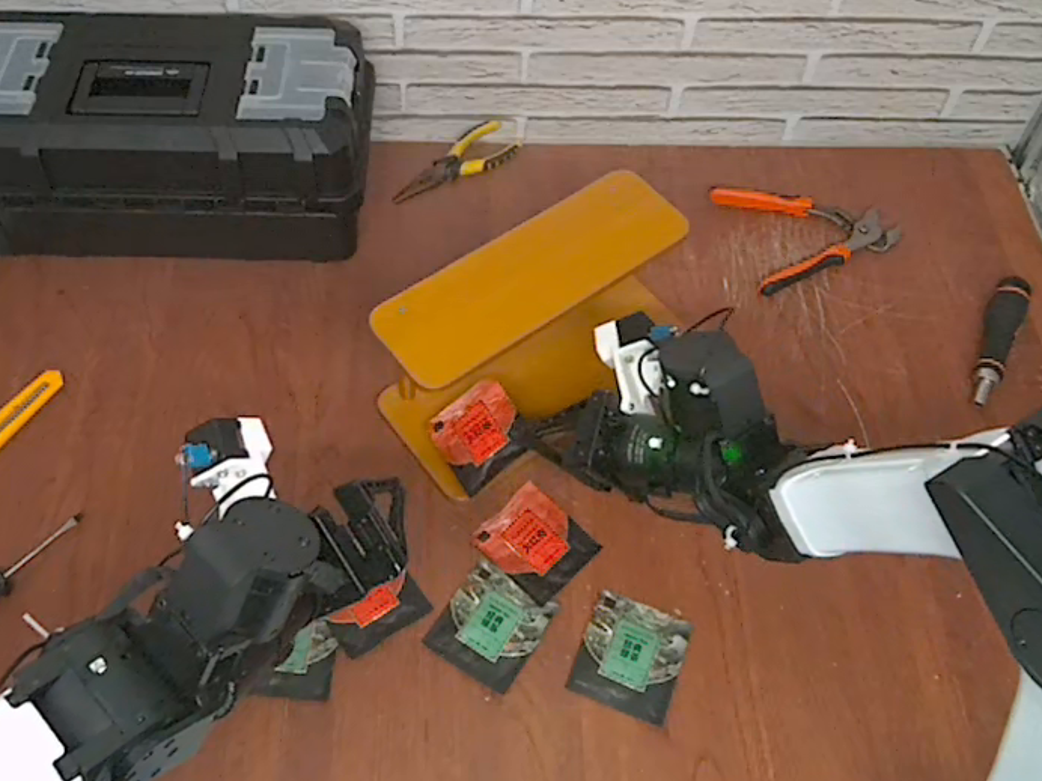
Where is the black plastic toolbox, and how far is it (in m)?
(226, 139), 0.998 m
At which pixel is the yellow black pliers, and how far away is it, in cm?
(429, 178), 119.8 cm
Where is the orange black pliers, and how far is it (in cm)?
(866, 233), 114.5 cm
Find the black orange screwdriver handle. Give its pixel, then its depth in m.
(1011, 300), 1.080 m
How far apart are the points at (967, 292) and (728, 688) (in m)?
0.496
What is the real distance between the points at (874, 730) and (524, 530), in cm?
31.1
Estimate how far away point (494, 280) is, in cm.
94.5
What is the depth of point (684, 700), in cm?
85.4
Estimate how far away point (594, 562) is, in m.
0.924
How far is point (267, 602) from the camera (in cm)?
58.8
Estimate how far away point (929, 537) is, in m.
0.595
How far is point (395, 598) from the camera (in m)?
0.899
